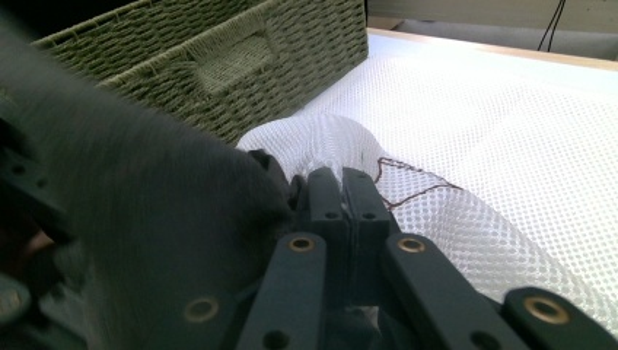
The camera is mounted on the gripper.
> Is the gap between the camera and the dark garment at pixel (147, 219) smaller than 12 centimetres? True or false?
true
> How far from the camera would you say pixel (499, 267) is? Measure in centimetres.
~14.1 centimetres
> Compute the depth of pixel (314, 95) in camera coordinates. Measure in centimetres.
~37.7 centimetres
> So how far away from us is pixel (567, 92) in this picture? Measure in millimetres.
~291 millimetres
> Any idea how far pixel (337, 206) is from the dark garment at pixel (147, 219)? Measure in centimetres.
~4.8 centimetres
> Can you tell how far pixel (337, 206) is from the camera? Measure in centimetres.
~8.6 centimetres
